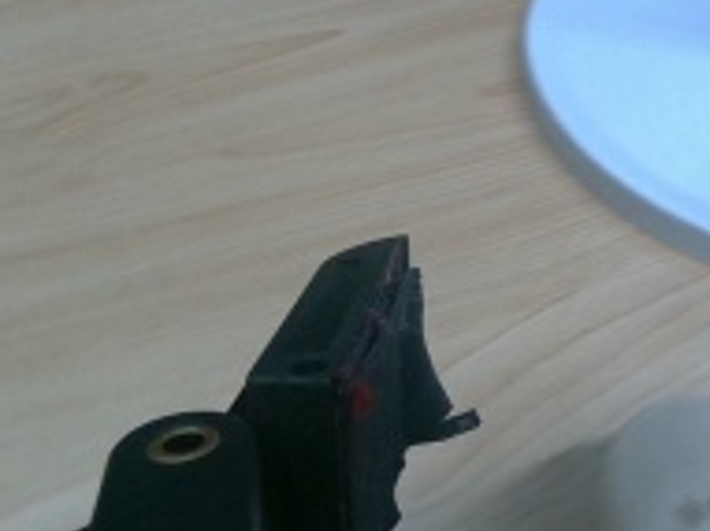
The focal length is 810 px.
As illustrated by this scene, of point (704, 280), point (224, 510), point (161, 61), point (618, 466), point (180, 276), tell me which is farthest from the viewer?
point (161, 61)

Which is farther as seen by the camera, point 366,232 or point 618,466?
point 366,232

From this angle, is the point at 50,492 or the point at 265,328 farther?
the point at 265,328

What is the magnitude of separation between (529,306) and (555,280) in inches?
0.49

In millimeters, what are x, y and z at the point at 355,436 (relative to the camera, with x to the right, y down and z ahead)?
(0, 16, 76)

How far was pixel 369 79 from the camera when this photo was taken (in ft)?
0.976

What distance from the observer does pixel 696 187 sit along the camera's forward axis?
0.233 metres

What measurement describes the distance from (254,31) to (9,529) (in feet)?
0.640

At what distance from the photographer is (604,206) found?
0.248 metres

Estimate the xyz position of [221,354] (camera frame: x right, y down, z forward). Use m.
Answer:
(-0.035, 0.024, 0.228)

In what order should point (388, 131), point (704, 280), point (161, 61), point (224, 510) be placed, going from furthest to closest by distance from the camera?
point (161, 61) > point (388, 131) > point (704, 280) > point (224, 510)

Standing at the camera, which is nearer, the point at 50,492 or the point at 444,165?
the point at 50,492

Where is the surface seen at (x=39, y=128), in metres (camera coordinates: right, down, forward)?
(-0.103, -0.046, 0.295)

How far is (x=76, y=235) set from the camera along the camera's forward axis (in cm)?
26.2

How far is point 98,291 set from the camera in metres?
0.247

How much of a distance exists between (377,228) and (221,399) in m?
0.070

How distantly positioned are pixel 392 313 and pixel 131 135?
8.59 inches

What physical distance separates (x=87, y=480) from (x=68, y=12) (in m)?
0.201

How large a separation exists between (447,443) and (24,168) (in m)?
0.168

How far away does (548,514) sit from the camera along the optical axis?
18.8 centimetres

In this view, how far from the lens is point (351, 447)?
75 millimetres

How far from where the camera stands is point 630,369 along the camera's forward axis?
0.689ft

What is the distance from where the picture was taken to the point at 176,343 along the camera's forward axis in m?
0.232
